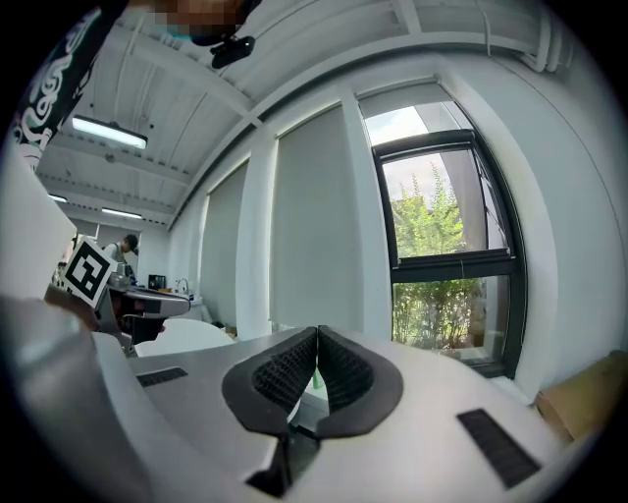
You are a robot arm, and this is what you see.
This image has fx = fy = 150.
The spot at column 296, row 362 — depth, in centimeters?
7.9 cm
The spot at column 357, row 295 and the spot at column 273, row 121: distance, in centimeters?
189.7 cm
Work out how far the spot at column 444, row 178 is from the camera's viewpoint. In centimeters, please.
74.6 cm
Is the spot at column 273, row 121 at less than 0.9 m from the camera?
no
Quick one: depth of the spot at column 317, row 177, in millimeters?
1042 mm
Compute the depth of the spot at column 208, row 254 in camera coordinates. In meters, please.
1.976 m
